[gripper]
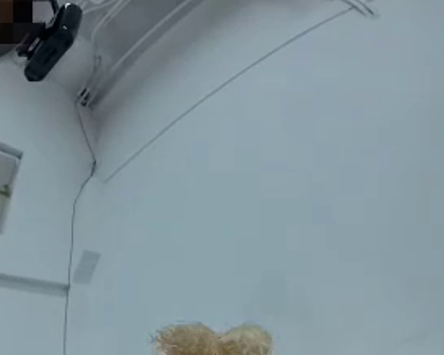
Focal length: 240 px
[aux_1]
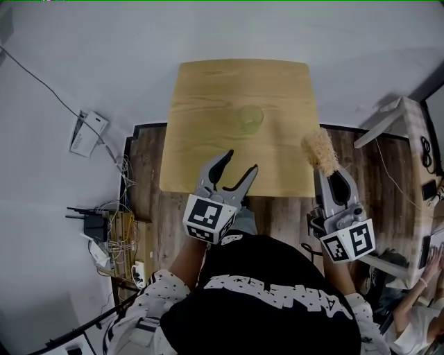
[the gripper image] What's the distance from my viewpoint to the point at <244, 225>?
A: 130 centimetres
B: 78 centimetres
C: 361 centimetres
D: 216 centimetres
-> B: 78 centimetres
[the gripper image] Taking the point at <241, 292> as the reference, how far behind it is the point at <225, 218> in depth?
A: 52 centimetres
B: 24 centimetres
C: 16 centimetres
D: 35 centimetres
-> C: 16 centimetres
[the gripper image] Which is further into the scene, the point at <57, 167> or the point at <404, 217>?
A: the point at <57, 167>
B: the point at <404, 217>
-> A: the point at <57, 167>
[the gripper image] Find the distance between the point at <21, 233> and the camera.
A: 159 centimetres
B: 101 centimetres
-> B: 101 centimetres
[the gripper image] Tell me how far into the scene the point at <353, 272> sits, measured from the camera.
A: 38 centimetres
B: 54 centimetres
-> B: 54 centimetres
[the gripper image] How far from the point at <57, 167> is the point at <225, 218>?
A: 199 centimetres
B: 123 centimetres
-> B: 123 centimetres
